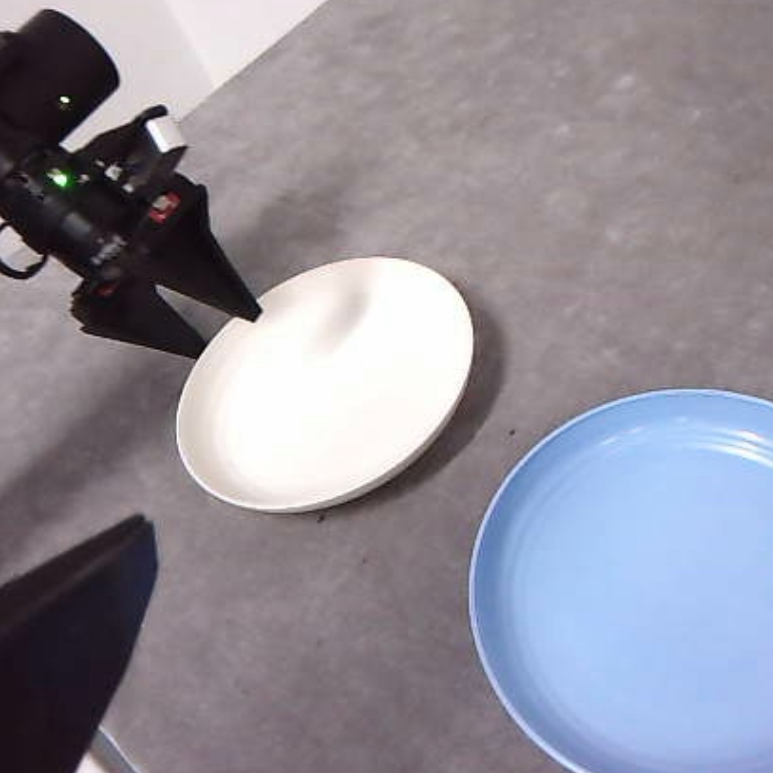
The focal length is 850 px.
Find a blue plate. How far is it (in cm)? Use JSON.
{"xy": [637, 627], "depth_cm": 39.9}
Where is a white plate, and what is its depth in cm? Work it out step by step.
Location: (312, 403)
Endpoints: (204, 485), (453, 285)
Apparent size = √((453 − 204)² + (485 − 285)²) = 319 px
True size ≈ 19.7 cm
Distance = focal length × true size ÷ apparent size = 850 × 19.7 ÷ 319 = 52.5 cm
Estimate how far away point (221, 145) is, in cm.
81.8
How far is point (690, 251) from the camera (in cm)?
55.1
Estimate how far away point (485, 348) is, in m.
0.547
